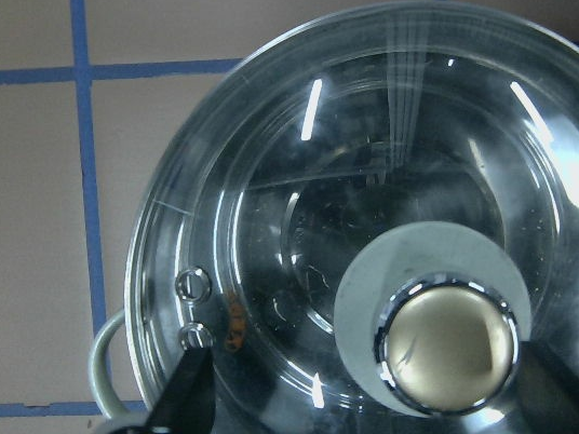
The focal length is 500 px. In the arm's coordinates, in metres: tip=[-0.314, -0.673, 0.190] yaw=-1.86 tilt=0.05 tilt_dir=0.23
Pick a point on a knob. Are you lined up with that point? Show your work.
Knob: at (446, 348)
Going straight down, the gripper lands at: (362, 354)
Gap right in the image ≈ 0.024 m
Gap up in the image ≈ 0.008 m
Image right, in the arm's axes = (cos(yaw), sin(yaw)) = (cos(-1.86), sin(-1.86)) = (-0.285, -0.958)
Image up, in the arm's axes = (-sin(yaw), cos(yaw)) = (0.958, -0.285)
Move = gap right * image right + gap up * image up = 0.024 * (-0.285, -0.958) + 0.008 * (0.958, -0.285) = (0.001, -0.025) m
Goal = tip + move = (-0.314, -0.673) + (0.001, -0.025) = (-0.313, -0.698) m
Length of the move = sqrt(0.001^2 + (-0.025)^2) = 0.025 m
Lined up (within 0.02 m)? 0.025 >= 0.02, so no
